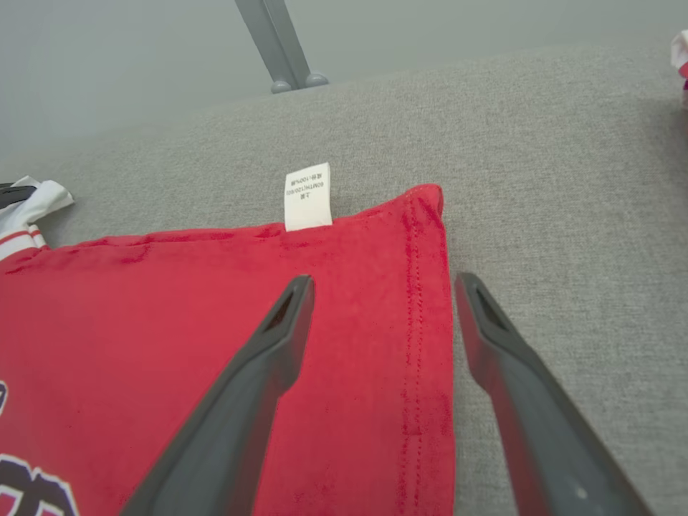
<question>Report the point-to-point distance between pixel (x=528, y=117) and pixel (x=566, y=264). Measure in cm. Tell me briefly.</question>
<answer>As the crow flies, pixel (x=528, y=117) to pixel (x=566, y=264) is 10.8 cm.</answer>
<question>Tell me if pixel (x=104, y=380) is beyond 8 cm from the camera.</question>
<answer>Yes.</answer>
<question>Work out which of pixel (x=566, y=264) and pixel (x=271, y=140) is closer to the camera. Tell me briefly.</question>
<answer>Between pixel (x=566, y=264) and pixel (x=271, y=140), the one closer to the camera is pixel (x=566, y=264).</answer>
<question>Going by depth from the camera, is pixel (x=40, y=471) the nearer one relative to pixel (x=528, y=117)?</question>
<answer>Yes.</answer>
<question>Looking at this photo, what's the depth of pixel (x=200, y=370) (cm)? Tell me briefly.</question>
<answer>Seen from the camera, pixel (x=200, y=370) lies at a depth of 16.3 cm.</answer>
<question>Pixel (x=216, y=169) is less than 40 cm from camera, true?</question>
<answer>Yes.</answer>
